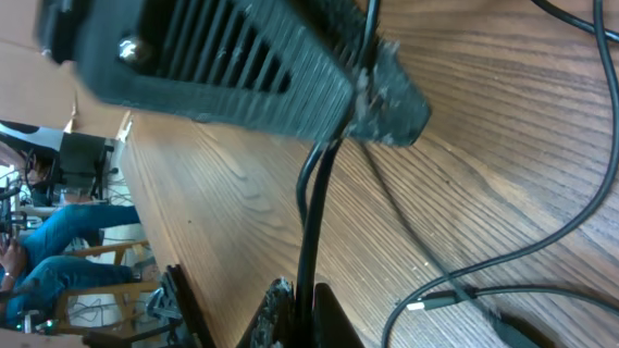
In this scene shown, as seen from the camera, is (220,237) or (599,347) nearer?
(599,347)

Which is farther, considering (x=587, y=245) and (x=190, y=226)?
(x=190, y=226)

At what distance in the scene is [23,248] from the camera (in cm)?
175.2

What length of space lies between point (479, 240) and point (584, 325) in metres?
0.07

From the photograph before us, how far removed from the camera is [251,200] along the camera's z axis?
0.44m

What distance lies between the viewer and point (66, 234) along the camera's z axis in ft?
5.99

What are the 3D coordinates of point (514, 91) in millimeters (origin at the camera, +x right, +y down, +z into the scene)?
(139, -56, 237)

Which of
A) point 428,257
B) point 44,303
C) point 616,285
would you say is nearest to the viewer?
point 616,285

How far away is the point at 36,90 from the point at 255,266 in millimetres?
592

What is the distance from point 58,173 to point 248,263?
3763mm

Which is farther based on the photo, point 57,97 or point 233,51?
point 57,97

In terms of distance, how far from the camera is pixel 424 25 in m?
0.29

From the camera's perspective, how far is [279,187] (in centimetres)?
40.2

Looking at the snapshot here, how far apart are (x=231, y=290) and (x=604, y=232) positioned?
0.38 metres

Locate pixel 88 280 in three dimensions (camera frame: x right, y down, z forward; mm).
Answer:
(-1077, 518, 1715)

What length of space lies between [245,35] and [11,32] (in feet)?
2.42

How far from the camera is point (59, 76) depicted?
675mm

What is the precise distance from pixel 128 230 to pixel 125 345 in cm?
233.5

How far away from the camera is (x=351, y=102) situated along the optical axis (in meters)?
0.07

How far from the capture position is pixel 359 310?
1.003 feet

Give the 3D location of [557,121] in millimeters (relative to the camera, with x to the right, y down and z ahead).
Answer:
(155, -33, 217)

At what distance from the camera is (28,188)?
3.23 metres

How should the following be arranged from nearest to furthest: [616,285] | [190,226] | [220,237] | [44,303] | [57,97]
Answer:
1. [616,285]
2. [220,237]
3. [190,226]
4. [57,97]
5. [44,303]
